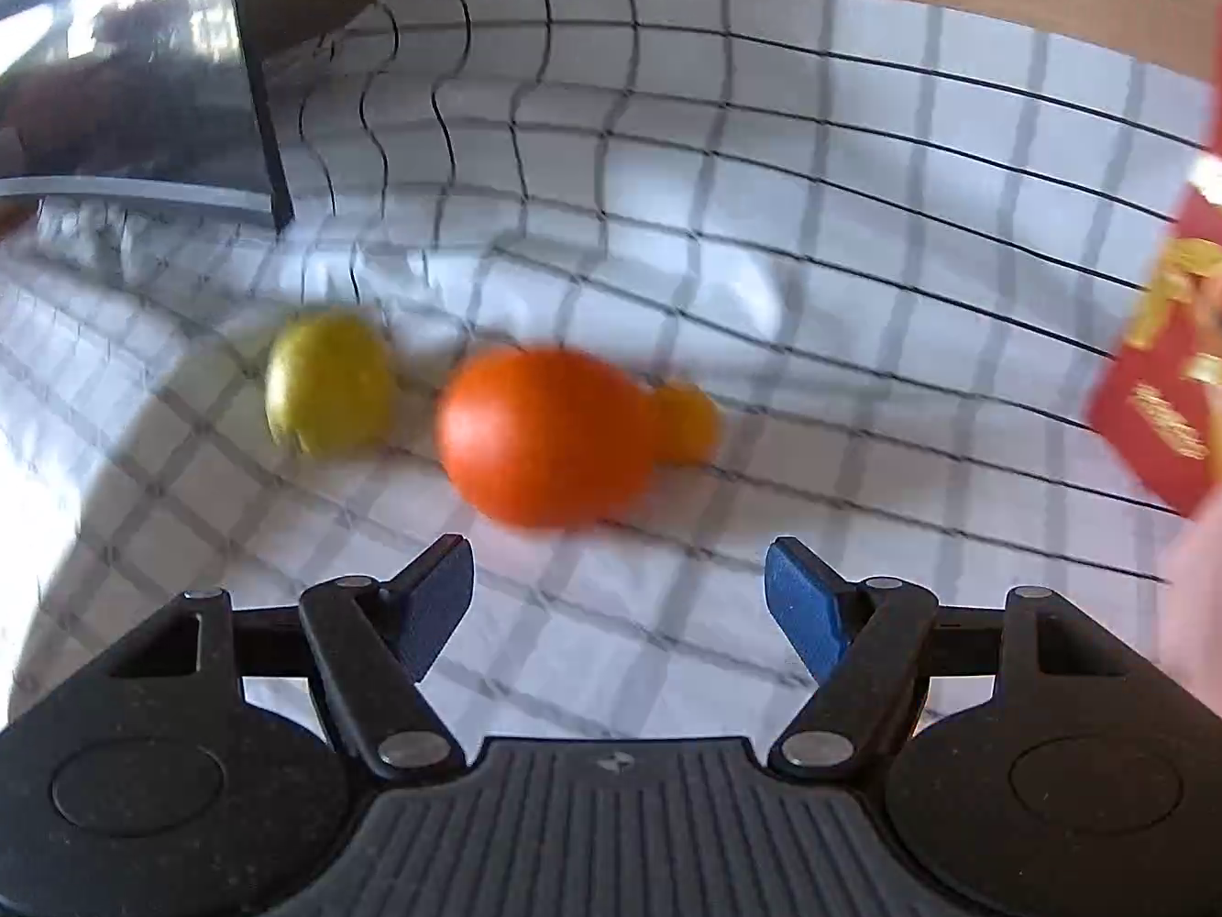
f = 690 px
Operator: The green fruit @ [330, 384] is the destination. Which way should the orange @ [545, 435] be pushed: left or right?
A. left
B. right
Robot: A
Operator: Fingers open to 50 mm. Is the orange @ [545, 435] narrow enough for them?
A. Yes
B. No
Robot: B
